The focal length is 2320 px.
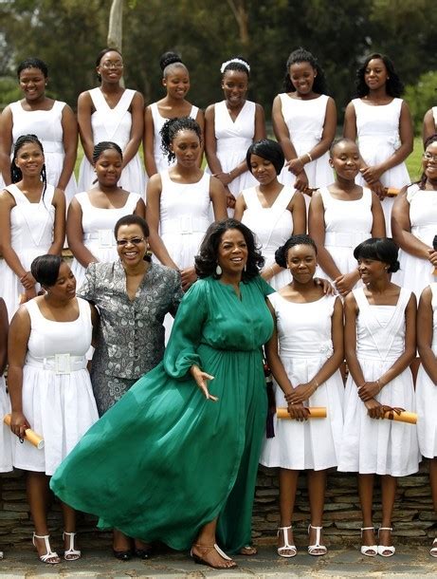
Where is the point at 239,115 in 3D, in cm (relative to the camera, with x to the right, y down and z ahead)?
(18, -148, 1967)

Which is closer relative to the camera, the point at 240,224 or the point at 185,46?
the point at 240,224

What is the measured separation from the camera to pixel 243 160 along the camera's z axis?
19.5 metres

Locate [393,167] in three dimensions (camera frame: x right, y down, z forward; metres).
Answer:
(1.47, -1.02, 19.42)

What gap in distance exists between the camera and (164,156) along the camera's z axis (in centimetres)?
1931

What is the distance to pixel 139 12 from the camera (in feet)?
210

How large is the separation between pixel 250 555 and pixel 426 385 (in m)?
1.58

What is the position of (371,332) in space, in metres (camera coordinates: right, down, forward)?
(0.99, 0.28, 15.03)

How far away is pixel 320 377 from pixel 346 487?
1.09 meters

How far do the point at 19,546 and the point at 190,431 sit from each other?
6.22 ft

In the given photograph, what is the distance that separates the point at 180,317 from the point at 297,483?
175 centimetres

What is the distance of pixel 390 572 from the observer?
46.9 ft

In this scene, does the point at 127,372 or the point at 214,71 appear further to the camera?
the point at 214,71

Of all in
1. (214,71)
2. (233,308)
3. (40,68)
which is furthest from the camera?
(214,71)

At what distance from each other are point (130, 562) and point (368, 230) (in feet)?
12.5

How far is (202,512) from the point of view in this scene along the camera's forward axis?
563 inches

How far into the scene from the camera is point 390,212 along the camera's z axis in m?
19.7

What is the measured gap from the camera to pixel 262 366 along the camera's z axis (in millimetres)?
14727

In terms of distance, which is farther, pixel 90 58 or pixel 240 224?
pixel 90 58

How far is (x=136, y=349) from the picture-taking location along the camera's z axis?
14.8 m

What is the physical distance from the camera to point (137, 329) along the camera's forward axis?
14750 mm

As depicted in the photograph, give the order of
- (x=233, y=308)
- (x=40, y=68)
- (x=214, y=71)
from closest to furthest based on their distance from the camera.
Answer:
(x=233, y=308)
(x=40, y=68)
(x=214, y=71)

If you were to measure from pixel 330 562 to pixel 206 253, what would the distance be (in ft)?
6.98
